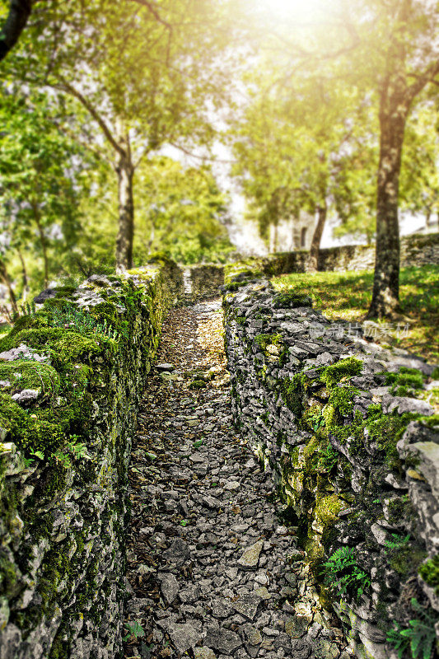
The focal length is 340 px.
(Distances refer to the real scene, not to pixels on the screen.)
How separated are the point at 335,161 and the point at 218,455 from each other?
17179 millimetres

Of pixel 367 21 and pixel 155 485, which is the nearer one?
pixel 155 485

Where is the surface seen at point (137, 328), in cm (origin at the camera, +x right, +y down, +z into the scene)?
(-184, -3, 750)

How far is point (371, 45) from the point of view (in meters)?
8.12

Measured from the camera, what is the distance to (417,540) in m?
2.32

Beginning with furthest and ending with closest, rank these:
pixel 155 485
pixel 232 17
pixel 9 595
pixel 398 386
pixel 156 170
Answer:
pixel 156 170 → pixel 232 17 → pixel 155 485 → pixel 398 386 → pixel 9 595

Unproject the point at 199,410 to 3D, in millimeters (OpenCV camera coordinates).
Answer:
(-429, 1760, 7285)

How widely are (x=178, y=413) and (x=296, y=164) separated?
1353 cm

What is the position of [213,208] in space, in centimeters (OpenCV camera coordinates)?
(-56, -1168, 3250)

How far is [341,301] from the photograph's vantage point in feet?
29.9

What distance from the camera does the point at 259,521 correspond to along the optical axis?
190 inches

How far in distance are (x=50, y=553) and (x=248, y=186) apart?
22.0 meters

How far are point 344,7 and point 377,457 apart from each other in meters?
11.7

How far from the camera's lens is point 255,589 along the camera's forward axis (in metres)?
3.99

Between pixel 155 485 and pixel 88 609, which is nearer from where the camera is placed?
pixel 88 609

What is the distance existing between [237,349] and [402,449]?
5.17 metres

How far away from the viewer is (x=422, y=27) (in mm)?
8250

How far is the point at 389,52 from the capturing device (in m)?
8.20

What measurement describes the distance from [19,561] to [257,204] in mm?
25002

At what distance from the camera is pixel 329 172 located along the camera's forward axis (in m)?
17.9

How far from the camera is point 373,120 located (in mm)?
11250

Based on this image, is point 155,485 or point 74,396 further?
point 155,485

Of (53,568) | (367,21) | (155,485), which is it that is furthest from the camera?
(367,21)
